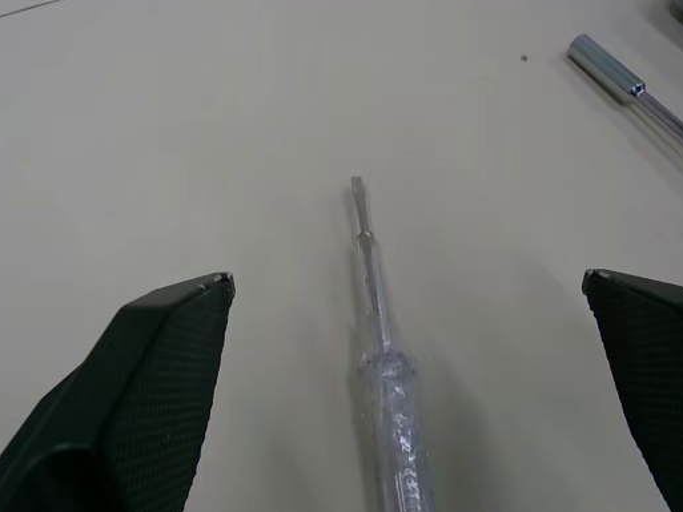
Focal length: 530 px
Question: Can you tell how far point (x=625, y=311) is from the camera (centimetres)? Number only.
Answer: 8.4

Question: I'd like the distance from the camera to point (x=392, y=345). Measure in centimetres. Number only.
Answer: 14.2

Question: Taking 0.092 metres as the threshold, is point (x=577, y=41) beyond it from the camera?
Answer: Yep

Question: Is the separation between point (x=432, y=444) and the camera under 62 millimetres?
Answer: Nope

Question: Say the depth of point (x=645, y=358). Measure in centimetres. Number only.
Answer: 7.8

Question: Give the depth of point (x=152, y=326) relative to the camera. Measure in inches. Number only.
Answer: 2.8

